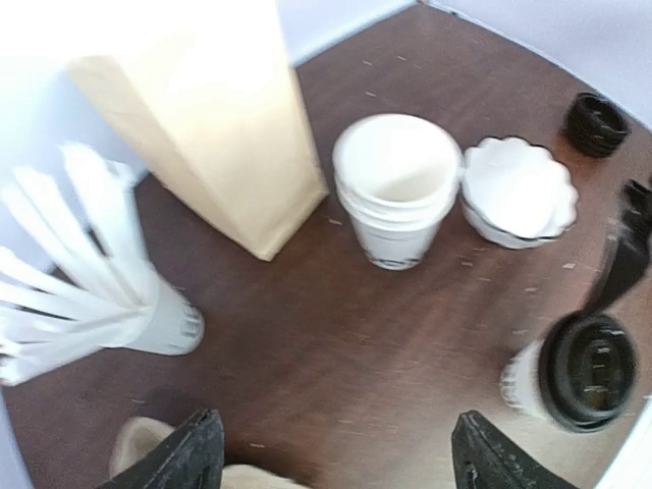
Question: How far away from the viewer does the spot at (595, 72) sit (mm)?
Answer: 454 mm

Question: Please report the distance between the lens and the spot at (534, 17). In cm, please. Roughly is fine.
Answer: 48 cm

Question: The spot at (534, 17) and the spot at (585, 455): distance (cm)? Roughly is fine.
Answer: 72 cm

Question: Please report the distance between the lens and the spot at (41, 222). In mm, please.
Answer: 208 mm

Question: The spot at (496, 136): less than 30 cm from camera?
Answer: nope

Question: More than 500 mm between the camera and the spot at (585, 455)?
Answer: nope

